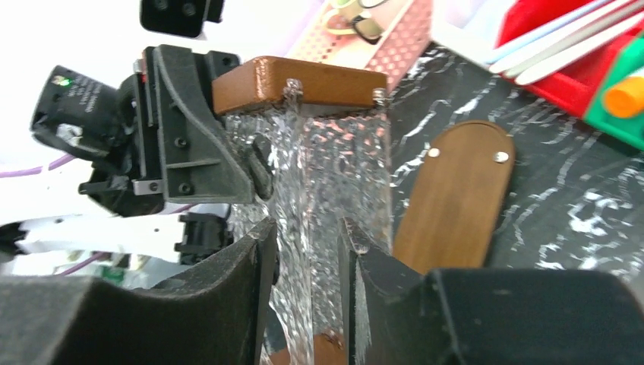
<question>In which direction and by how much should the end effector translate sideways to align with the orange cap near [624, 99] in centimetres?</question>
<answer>The left-right offset of the orange cap near [624, 99] with respect to the end effector is 24.5 cm right.</answer>
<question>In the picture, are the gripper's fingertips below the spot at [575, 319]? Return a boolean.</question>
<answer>False.</answer>
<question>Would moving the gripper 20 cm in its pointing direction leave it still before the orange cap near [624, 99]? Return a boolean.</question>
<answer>False</answer>
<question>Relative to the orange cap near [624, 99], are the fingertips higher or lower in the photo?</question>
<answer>In the photo, the fingertips appear lower than the orange cap near [624, 99].</answer>
